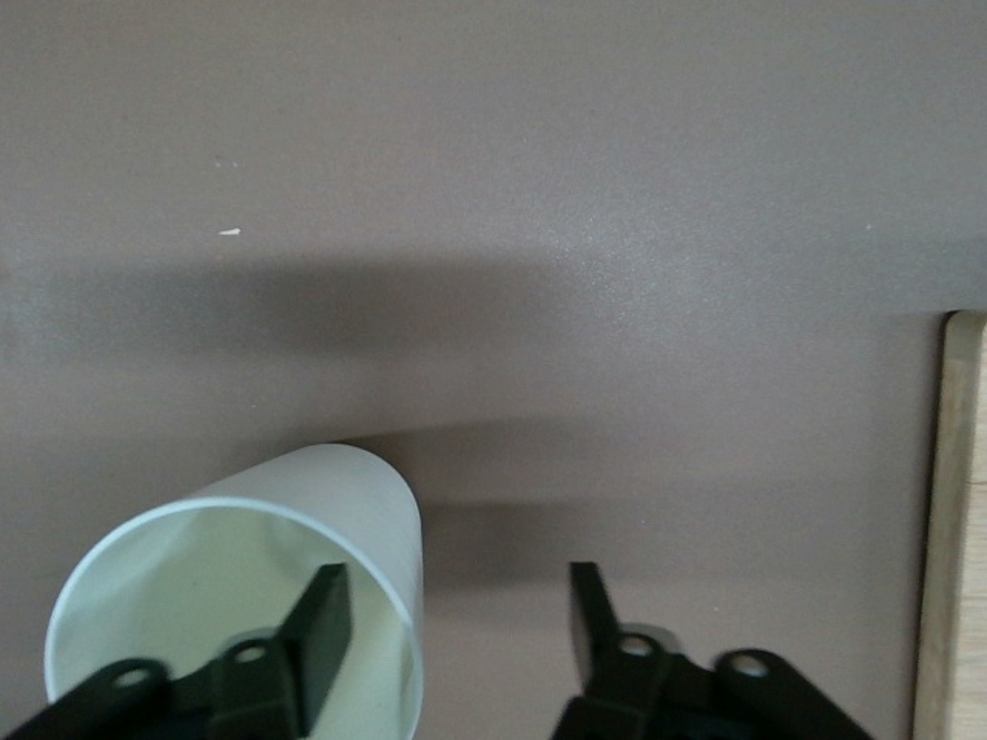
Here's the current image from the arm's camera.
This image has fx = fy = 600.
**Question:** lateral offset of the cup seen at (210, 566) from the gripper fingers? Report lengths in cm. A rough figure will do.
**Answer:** 7 centimeters left

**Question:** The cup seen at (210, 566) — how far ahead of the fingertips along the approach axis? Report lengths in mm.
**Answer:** 7 millimeters

